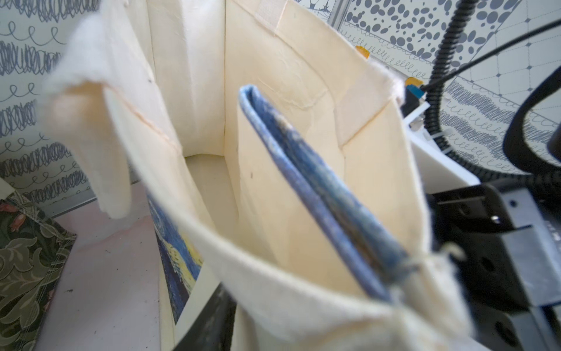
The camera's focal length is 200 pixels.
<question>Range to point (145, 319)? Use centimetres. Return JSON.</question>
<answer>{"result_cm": 23.3}</answer>
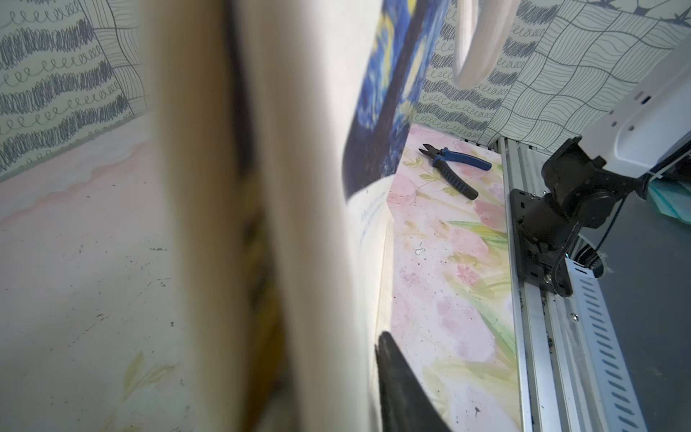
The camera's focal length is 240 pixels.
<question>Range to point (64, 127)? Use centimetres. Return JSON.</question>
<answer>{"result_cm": 40.3}</answer>
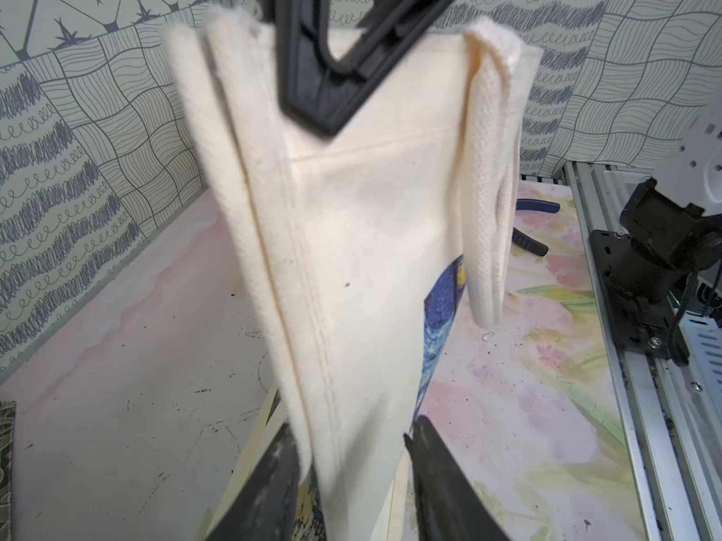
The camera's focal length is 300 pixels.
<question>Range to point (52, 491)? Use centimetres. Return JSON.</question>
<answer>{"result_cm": 30.5}</answer>
